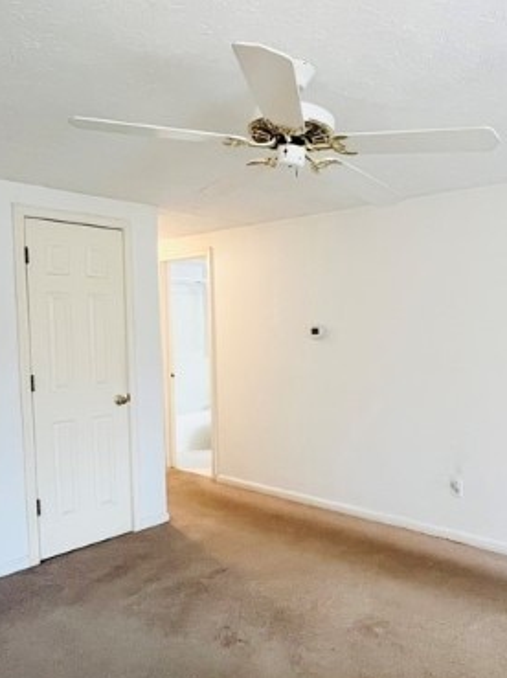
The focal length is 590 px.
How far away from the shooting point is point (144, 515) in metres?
4.39

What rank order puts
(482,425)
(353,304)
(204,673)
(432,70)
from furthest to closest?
1. (353,304)
2. (482,425)
3. (204,673)
4. (432,70)

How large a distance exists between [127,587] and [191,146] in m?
2.43

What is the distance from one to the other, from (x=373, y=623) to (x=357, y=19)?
2.58m

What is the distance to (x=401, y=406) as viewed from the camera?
404cm

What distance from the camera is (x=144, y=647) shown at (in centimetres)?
277

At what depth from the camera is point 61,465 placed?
4.01m

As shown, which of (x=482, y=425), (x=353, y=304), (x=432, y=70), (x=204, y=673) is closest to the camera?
(x=432, y=70)

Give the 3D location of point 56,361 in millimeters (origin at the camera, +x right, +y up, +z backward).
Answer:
(-1211, -155, -3985)

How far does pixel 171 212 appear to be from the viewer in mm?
4647

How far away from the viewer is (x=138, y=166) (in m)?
3.33

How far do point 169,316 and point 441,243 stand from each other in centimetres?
313

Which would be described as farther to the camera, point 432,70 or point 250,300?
point 250,300

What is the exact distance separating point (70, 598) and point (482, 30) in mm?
3326

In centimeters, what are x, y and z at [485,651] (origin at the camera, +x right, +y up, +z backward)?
(105, -142, -245)

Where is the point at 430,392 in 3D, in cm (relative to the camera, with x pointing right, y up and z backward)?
(123, -37, -386)

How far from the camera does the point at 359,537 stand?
3.93m

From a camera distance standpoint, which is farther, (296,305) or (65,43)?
(296,305)

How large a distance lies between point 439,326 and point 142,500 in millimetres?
2475

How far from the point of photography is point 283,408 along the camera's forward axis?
4885 millimetres

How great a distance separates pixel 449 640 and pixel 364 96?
2401 mm

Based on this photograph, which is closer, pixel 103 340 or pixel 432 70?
pixel 432 70

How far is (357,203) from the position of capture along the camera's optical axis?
4.09 meters
